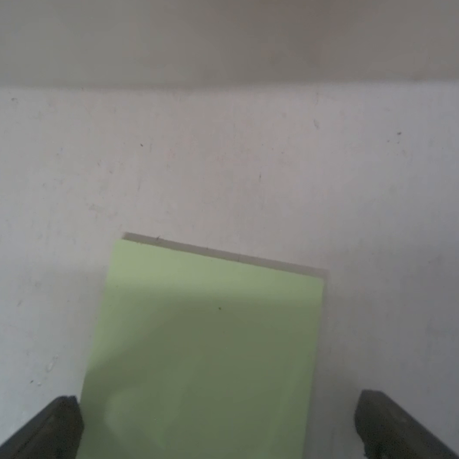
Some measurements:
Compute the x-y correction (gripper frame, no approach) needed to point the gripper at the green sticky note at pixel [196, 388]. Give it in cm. 0.2 cm to the left, 0.2 cm up
